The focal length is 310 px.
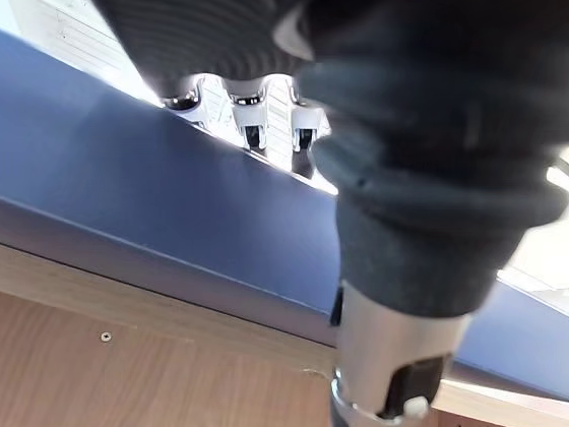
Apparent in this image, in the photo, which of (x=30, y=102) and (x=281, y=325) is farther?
(x=281, y=325)

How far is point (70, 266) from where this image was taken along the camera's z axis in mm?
120

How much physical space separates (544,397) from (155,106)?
0.722ft

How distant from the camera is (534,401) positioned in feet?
0.55

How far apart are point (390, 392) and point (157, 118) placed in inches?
3.95

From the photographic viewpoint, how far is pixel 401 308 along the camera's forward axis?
0.191 ft

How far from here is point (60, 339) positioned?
1.051 feet

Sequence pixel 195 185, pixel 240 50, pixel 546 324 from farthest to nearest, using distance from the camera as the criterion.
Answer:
pixel 546 324 > pixel 195 185 > pixel 240 50

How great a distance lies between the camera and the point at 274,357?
0.592 feet

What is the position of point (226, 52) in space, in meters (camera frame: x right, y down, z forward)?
(-0.013, -0.035, 0.071)

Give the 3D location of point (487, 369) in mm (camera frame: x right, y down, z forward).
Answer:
(85, 66, 123)

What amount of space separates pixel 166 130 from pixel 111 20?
0.04m

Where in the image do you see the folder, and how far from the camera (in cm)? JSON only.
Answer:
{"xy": [161, 236], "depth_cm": 9.2}

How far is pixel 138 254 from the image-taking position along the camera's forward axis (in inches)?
3.69

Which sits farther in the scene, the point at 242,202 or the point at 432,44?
the point at 242,202

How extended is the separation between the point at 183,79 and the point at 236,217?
0.04 m

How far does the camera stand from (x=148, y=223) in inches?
3.58

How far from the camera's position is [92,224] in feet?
0.28
